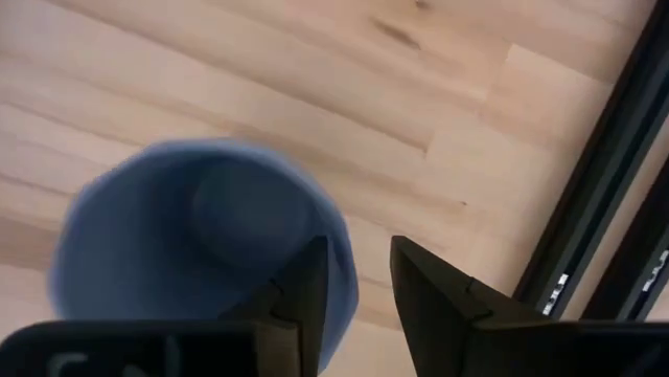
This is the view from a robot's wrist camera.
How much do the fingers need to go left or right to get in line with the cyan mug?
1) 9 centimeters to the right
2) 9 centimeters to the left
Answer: 2
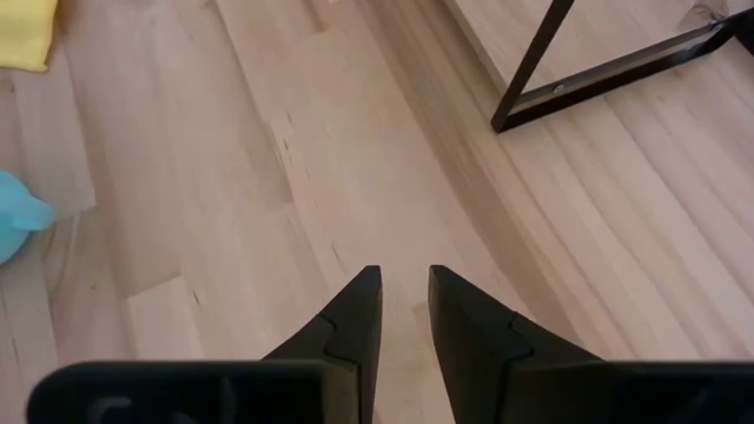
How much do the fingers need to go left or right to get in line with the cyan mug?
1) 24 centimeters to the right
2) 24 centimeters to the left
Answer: 2
